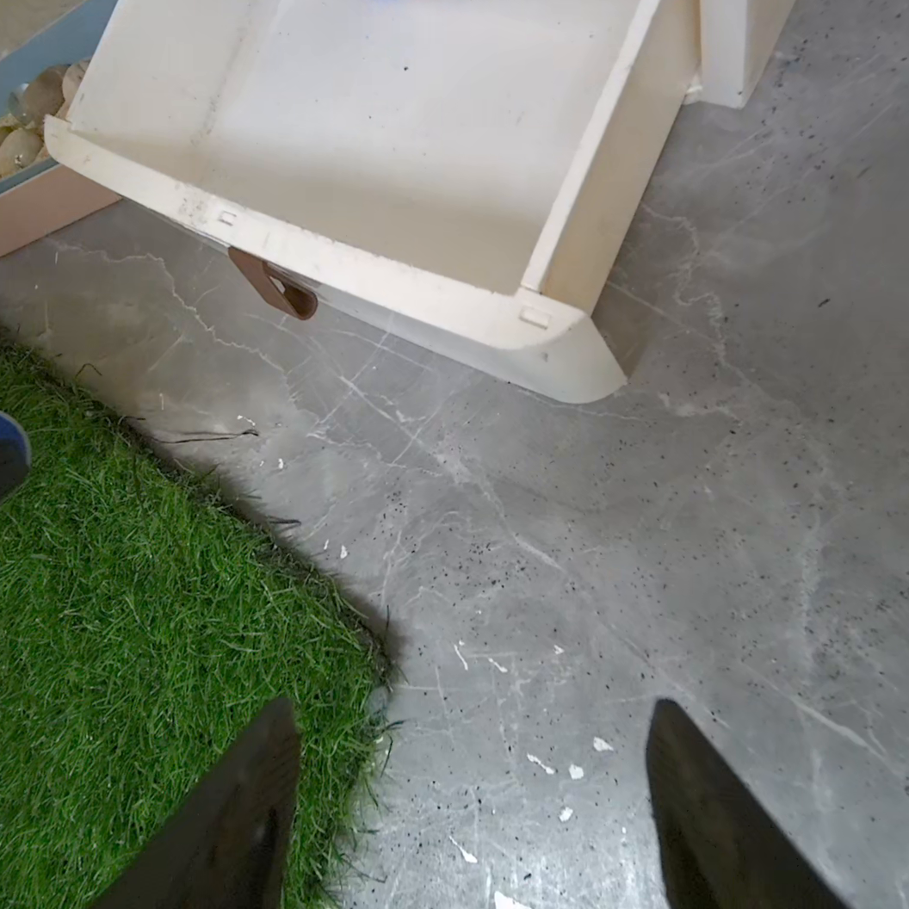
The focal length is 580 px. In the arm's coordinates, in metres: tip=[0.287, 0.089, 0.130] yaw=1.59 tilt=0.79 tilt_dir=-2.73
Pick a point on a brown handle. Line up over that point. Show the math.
Brown handle: pixel (285, 296)
Where the gripper would land: (588, 636)
Offset right in the picture ≈ -0.119 m
Offset up in the picture ≈ 0.127 m
Picture right, in the arm's axes = (cos(yaw), sin(yaw)) = (cos(1.59), sin(1.59)) = (-0.019, 1.000)
Picture up, in the arm's axes = (-sin(yaw), cos(yaw)) = (-1.000, -0.019)
Move = offset right × picture right + offset up × picture up = -0.119 × (-0.019, 1.000) + 0.127 × (-1.000, -0.019) = (-0.125, -0.121) m
New position = tip + move = (0.287, 0.089) + (-0.125, -0.121) = (0.162, -0.032) m
Distance to move = √((-0.125)² + (-0.121)²) = 0.174 m
Lined up before moving (within 0.02 m)? 0.174 ≥ 0.02, so no
